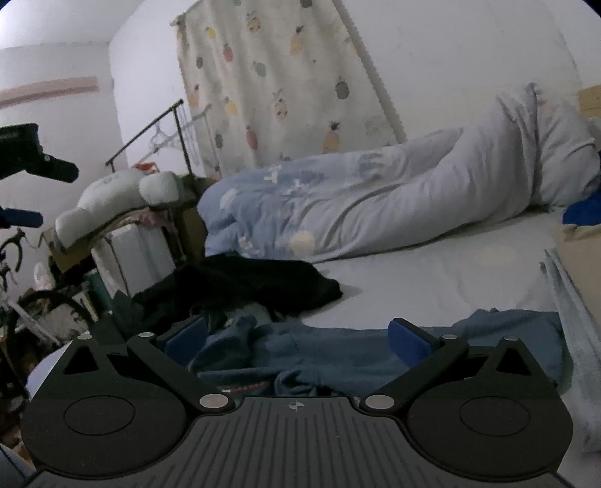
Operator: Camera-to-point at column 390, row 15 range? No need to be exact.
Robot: 88 cm
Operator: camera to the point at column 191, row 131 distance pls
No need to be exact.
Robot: 153 cm
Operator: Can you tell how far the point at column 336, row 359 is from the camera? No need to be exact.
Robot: 35 cm
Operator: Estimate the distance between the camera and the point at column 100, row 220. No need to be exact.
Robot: 112 cm
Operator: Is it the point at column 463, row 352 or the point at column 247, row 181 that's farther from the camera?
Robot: the point at column 247, row 181
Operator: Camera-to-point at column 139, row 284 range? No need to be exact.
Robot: 116 cm
